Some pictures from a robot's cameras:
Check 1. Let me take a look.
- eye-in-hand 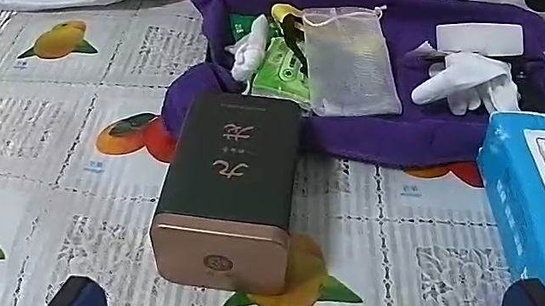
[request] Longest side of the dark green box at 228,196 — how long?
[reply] Approximately 13.3 cm
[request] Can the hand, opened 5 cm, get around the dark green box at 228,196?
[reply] No
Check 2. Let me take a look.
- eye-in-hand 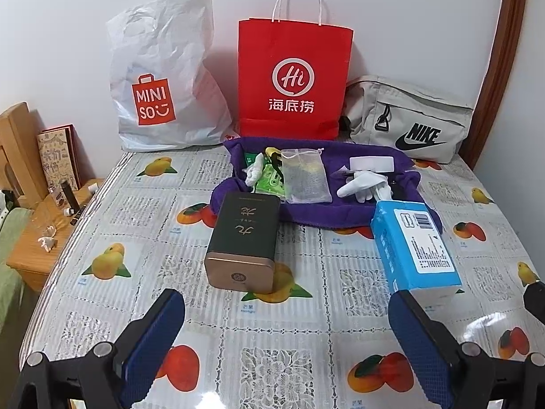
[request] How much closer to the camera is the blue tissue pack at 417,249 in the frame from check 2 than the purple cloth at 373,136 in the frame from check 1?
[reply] 6.3 cm
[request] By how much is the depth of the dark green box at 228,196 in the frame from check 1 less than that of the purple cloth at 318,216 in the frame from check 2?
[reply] 9.5 cm
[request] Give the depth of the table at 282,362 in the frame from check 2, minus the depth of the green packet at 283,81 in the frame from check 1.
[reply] -15.7 cm
